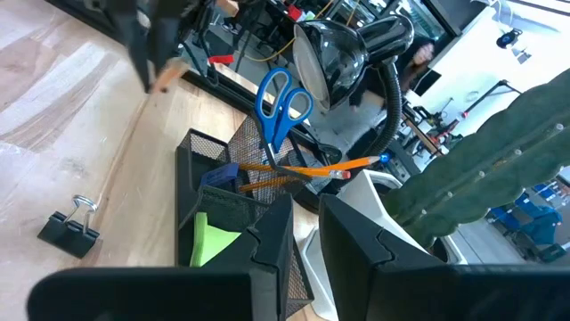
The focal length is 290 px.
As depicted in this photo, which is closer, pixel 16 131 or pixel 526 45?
pixel 16 131

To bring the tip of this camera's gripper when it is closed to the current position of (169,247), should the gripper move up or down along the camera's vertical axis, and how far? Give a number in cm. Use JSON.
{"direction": "down", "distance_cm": 6.1}

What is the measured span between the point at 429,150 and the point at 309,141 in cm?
311.5

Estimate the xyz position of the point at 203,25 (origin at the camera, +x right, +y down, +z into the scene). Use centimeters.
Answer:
(-13.1, -21.8, 47.2)

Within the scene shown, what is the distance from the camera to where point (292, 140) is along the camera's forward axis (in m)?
0.354

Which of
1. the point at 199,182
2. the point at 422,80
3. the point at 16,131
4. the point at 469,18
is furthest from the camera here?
the point at 469,18

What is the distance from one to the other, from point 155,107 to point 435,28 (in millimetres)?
5560

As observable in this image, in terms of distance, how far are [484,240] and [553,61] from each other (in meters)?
2.786

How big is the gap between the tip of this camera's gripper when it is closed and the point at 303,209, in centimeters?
34.6

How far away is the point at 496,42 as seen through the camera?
4.044 m

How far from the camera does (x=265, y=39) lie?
400.6 centimetres

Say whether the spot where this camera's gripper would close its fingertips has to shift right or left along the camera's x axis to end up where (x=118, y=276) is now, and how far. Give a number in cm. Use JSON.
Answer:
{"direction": "left", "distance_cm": 3.0}

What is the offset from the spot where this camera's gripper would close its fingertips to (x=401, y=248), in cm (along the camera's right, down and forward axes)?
(1.7, 0.2, -4.3)

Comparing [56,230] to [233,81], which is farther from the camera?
[233,81]

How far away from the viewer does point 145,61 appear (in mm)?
220

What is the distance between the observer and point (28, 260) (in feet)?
0.608

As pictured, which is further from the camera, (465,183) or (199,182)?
(199,182)

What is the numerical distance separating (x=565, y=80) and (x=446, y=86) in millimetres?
4606

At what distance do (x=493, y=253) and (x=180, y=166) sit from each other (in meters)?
5.510

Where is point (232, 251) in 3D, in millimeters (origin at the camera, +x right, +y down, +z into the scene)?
(-11, 21, 63)

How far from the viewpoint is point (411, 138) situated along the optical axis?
3.657 metres

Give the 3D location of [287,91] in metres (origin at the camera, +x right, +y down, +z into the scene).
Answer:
(0.005, -0.081, 0.351)

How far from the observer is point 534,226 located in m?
5.387

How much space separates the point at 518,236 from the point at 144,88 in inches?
286.78

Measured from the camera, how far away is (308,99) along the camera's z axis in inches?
14.61

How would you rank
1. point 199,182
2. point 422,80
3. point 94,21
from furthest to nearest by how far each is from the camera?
point 422,80
point 94,21
point 199,182

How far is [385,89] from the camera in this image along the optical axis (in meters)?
0.419
